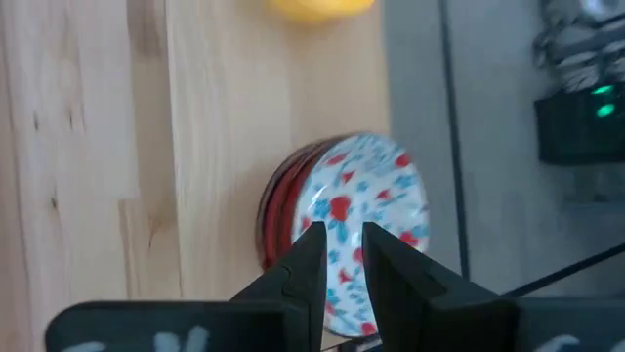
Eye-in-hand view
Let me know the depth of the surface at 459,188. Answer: 69.9 in
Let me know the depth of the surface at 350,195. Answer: 8.3 in
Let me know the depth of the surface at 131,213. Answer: 13.0 in
